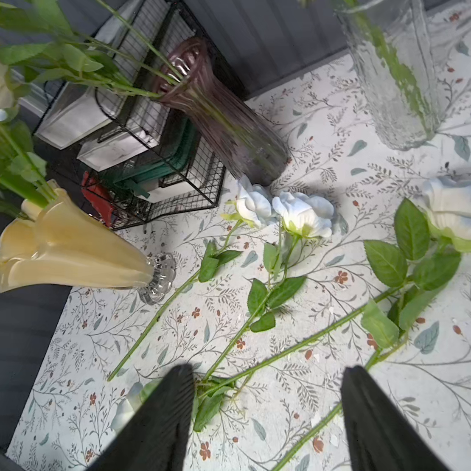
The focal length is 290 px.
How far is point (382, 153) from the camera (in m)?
0.394
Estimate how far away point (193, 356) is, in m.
0.427
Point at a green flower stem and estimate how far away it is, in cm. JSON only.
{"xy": [190, 281], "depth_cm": 48.5}
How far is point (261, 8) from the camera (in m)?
0.518
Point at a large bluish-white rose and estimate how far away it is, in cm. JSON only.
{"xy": [306, 212], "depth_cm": 36.1}
